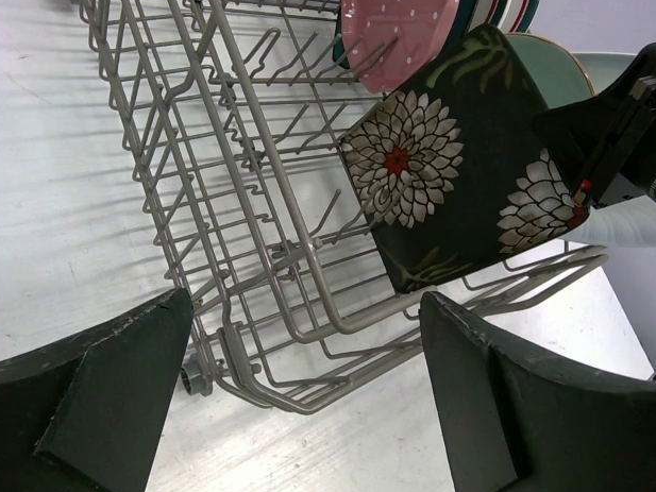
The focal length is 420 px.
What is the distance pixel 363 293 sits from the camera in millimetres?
465

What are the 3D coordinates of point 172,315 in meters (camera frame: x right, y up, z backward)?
(-0.050, -0.022, -0.132)

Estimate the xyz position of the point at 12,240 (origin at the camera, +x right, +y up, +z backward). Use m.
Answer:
(-0.246, 0.004, -0.316)

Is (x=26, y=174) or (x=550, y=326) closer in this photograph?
(x=26, y=174)

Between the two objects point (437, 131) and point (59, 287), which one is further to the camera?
point (437, 131)

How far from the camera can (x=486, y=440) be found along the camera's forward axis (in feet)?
0.295

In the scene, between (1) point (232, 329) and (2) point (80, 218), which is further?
(2) point (80, 218)

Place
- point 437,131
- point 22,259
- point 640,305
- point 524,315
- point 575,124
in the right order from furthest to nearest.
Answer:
1. point 640,305
2. point 524,315
3. point 437,131
4. point 22,259
5. point 575,124

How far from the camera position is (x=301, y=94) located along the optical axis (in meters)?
0.502

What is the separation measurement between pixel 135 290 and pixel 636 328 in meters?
0.858

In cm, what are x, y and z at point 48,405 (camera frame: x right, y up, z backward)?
(-5.0, -2.8, -7.2)

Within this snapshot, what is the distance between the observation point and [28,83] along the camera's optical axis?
1.183 ft

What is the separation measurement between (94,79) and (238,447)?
365mm

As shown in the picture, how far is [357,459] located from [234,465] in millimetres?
124

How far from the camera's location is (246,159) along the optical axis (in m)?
0.408

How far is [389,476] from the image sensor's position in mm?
411

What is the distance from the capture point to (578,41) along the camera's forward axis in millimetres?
743

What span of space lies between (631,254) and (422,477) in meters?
0.598

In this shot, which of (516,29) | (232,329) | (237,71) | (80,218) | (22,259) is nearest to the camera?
(237,71)

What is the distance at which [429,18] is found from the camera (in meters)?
0.394

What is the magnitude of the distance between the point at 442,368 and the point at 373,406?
0.334 m

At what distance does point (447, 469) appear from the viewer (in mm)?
448

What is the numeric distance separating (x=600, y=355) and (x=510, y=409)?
0.715m
